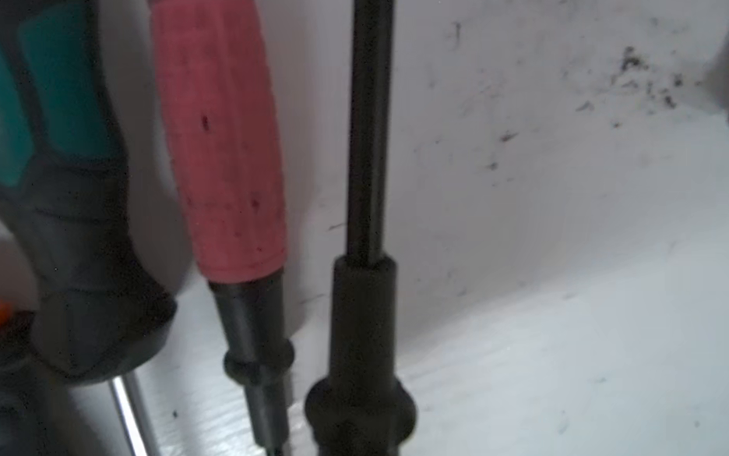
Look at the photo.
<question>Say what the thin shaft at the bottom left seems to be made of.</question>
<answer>It seems to be made of shiny metal.</answer>
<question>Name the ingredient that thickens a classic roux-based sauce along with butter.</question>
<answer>Flour</answer>
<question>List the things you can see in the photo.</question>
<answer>Several hand tools, likely screwdrivers, and dark specks</answer>
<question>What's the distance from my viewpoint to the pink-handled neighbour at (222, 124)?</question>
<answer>9.5 centimeters</answer>
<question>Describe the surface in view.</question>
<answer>It is a whitish, slightly shiny surface with dark specks and marks on it.</answer>
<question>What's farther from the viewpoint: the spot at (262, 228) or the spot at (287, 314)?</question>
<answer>The spot at (287, 314)</answer>
